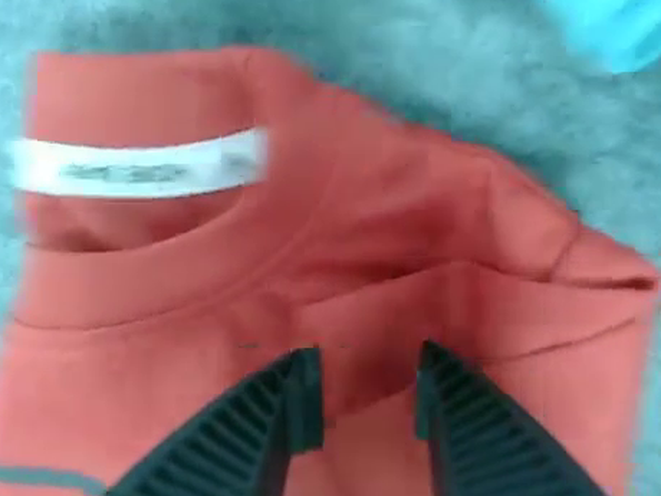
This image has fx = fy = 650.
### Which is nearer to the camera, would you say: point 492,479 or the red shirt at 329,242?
Point 492,479.

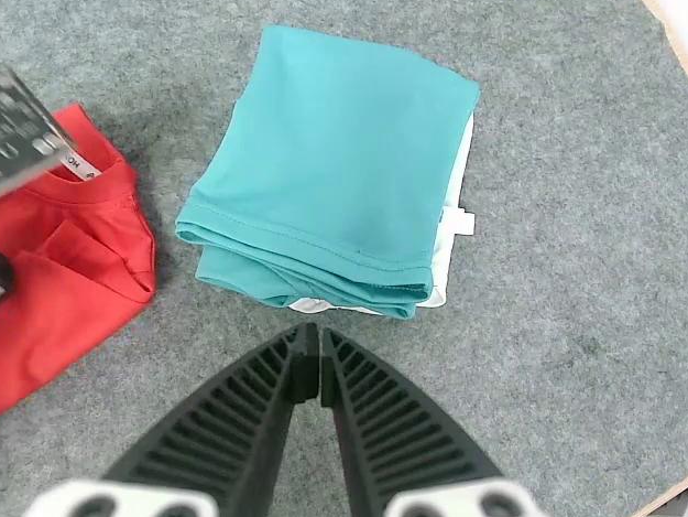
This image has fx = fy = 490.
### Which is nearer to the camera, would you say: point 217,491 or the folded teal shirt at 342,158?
Point 217,491.

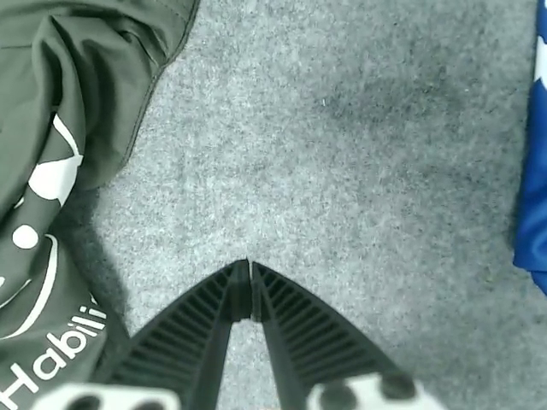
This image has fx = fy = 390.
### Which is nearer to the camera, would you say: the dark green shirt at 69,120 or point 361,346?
Point 361,346.

